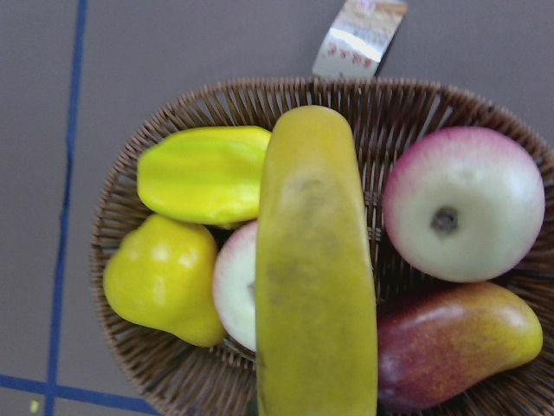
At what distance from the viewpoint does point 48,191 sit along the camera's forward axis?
0.345 metres

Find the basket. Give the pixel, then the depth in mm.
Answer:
[131, 199], 292 mm

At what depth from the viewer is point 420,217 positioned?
0.658 feet

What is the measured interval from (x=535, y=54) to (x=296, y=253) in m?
0.253

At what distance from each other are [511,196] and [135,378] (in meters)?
0.250

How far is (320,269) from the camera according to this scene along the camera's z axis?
0.377ft

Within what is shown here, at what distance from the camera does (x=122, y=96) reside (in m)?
0.335

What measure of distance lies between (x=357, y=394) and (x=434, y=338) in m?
0.114

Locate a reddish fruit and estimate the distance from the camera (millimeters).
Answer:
[459, 347], 210 millimeters

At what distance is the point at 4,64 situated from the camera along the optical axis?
0.364m

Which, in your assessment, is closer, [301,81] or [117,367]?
[301,81]

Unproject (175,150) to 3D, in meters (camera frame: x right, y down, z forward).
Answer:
(-0.062, -0.034, 0.242)

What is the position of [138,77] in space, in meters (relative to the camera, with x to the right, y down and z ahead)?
(-0.115, -0.107, 0.332)

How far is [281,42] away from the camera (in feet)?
1.006

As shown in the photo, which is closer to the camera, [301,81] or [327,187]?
[327,187]

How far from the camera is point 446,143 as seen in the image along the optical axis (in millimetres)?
204

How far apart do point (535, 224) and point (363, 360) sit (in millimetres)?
131

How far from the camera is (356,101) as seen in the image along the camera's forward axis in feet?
0.829
